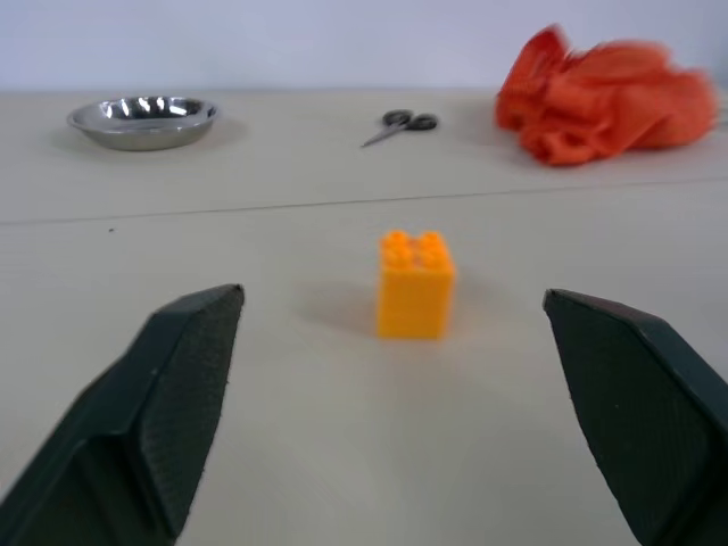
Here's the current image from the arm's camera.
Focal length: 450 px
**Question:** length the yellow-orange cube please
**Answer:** Roughly 0.052 m.

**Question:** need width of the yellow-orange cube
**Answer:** Roughly 0.033 m.

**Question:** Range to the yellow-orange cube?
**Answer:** Roughly 0.207 m.

